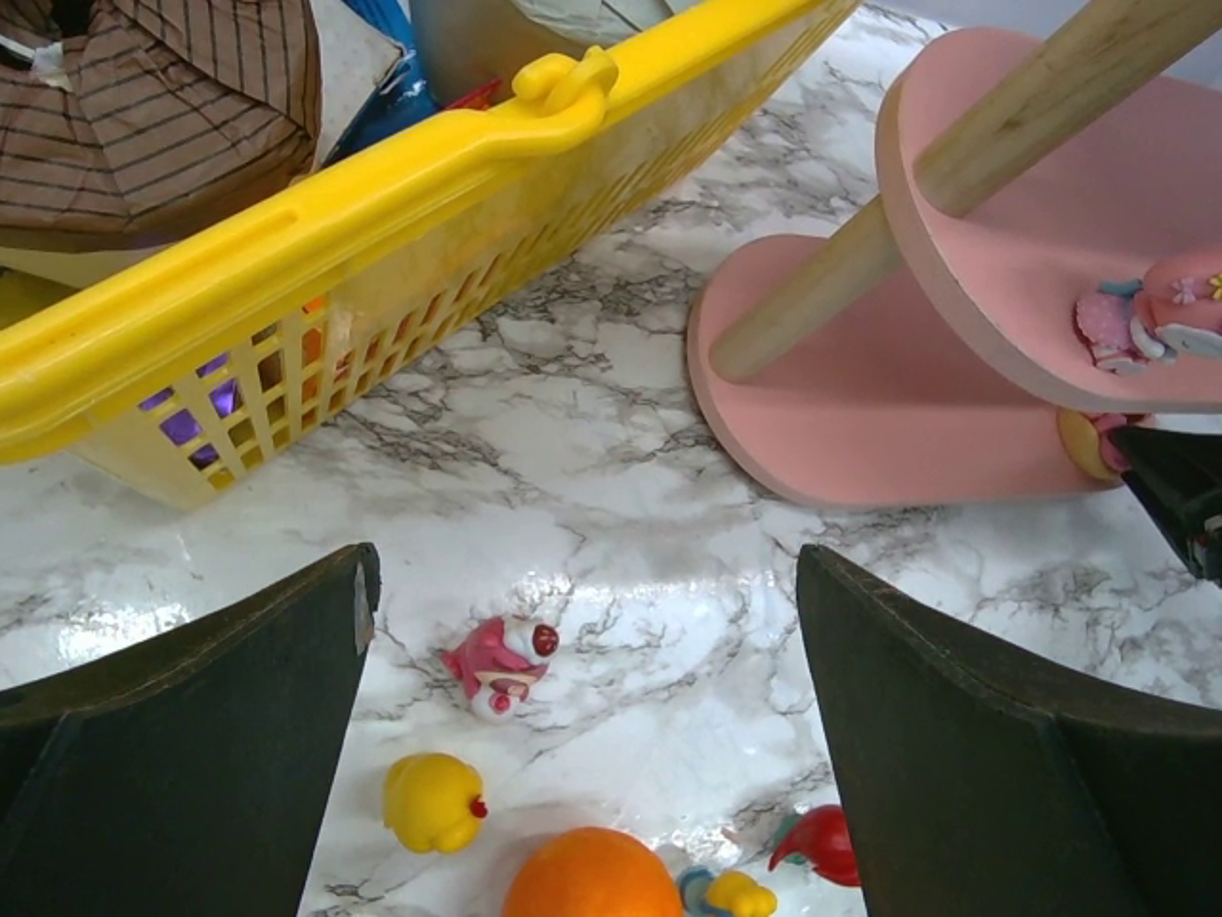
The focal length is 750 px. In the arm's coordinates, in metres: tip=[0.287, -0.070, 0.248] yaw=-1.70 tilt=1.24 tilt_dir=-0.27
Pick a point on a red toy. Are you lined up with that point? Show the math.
Red toy: at (503, 658)
Where the gripper would land, going straight down: (423, 663)
Gap right in the picture ≈ 0.025 m
Gap up in the picture ≈ -0.002 m
Picture right, in the arm's axes = (cos(yaw), sin(yaw)) = (cos(-1.70), sin(-1.70)) = (-0.129, -0.992)
Picture up, in the arm's axes = (-sin(yaw), cos(yaw)) = (0.992, -0.129)
Move = gap right · picture right + gap up · picture up = 0.025 · (-0.129, -0.992) + (-0.002) · (0.992, -0.129) = (-0.005, -0.025) m
New position = tip + move = (0.287, -0.070) + (-0.005, -0.025) = (0.282, -0.095) m
Length of the move = √((-0.005)² + (-0.025)²) = 0.025 m
Lined up (within 0.02 m)? 0.025 ≥ 0.02, so no
